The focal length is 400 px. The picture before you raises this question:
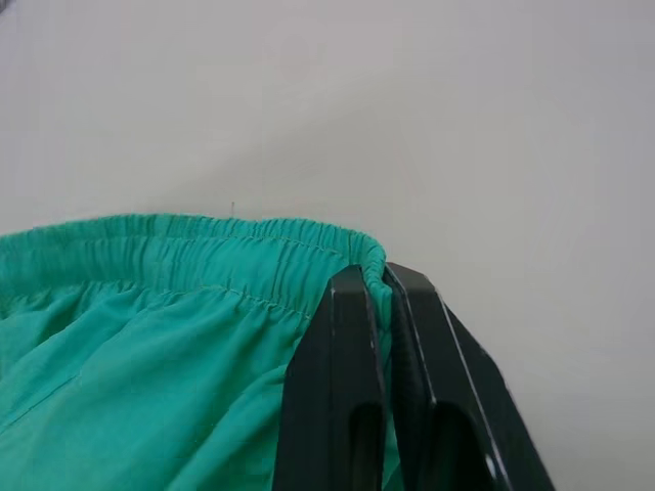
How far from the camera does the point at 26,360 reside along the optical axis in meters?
0.110

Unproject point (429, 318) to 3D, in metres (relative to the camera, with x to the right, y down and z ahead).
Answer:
(0.018, 0.013, 0.068)

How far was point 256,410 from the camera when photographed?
3.35 inches

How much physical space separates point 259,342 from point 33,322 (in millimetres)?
73

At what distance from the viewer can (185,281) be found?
0.115 metres

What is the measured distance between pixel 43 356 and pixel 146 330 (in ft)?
0.102

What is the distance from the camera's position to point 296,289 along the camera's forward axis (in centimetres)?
10.3

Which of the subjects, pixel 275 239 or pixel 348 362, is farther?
pixel 275 239

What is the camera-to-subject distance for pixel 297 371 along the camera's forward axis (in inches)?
2.49

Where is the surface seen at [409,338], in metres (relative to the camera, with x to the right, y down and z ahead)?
(0.014, 0.015, 0.066)

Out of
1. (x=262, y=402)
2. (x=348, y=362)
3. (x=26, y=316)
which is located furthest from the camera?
(x=26, y=316)

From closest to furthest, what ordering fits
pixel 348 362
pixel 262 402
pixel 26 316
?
1. pixel 348 362
2. pixel 262 402
3. pixel 26 316

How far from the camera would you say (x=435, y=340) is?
0.212ft

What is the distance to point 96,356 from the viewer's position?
10.4cm

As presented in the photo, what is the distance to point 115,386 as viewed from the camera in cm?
9.8

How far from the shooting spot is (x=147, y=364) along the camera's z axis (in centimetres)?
9.9

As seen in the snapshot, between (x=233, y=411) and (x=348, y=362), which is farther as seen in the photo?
(x=233, y=411)

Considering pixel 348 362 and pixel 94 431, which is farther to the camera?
pixel 94 431

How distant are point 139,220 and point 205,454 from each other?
2.92 inches

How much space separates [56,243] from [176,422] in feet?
0.242

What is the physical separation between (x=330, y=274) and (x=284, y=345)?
2.0 centimetres

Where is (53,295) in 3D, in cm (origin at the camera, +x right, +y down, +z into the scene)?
(-8.5, 1.6, 12.5)
